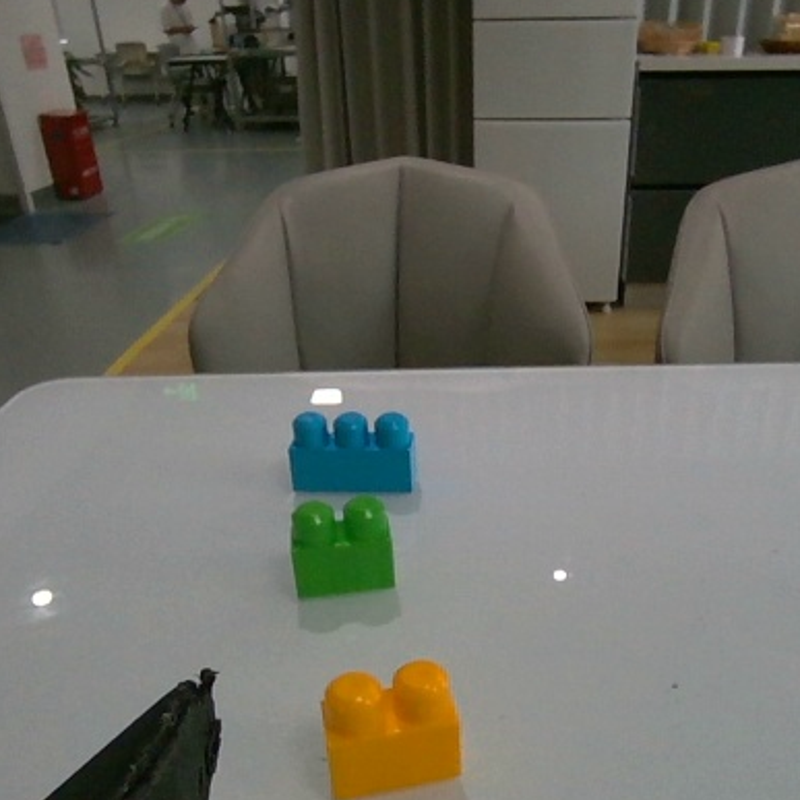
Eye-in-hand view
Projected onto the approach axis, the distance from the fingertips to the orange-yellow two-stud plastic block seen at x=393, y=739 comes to 20 cm.
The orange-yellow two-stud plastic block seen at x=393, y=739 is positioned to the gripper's left.
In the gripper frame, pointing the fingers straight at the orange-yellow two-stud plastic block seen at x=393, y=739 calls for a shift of 4 cm to the left and 22 cm down.
